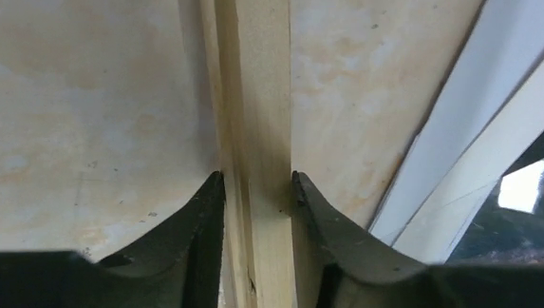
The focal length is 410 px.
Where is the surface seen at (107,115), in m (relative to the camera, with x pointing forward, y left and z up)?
(0.129, 0.053, 0.012)

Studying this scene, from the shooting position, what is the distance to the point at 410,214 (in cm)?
21.5

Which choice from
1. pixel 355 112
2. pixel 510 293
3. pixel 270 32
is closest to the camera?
pixel 510 293

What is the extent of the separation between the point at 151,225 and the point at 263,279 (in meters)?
0.048

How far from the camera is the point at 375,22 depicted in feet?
0.485

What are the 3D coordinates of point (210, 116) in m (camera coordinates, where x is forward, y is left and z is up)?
(0.143, 0.022, 0.013)

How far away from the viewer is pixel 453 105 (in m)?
0.184

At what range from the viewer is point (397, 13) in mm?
149

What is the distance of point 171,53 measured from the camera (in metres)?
0.126

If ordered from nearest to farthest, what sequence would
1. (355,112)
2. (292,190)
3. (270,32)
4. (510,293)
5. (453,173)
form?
(510,293) → (270,32) → (292,190) → (355,112) → (453,173)

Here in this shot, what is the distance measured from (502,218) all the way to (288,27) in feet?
0.660

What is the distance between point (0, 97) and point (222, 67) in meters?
0.065

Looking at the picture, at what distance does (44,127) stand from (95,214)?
0.039 m

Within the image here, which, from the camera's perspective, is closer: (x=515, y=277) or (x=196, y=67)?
(x=515, y=277)

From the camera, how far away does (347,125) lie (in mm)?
170

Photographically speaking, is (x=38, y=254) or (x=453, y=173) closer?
(x=38, y=254)

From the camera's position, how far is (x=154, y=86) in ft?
0.424

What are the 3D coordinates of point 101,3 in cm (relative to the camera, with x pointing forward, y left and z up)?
(11.1, 4.8, 4.2)

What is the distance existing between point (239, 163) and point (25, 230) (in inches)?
3.10

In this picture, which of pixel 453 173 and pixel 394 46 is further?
pixel 453 173

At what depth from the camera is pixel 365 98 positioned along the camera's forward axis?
16.6 cm

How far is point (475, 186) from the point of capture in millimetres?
222

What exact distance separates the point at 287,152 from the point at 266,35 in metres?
0.039
